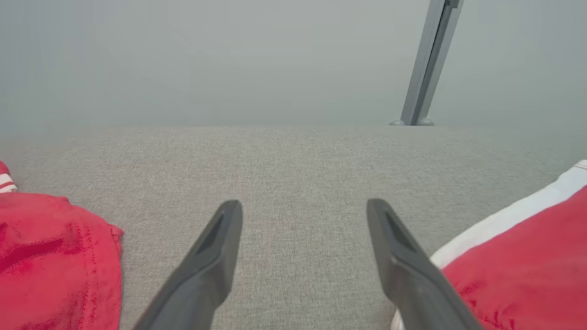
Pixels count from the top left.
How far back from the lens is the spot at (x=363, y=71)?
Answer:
It's roughly 0.648m from the lens.
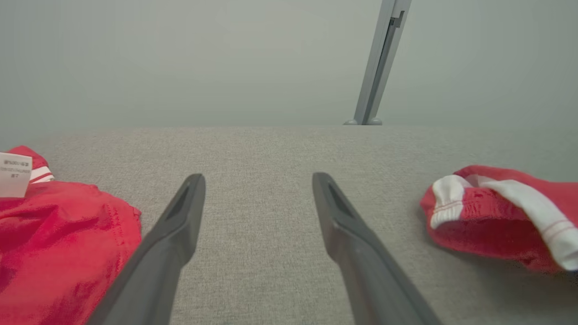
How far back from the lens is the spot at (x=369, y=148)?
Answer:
It's roughly 0.359m from the lens.
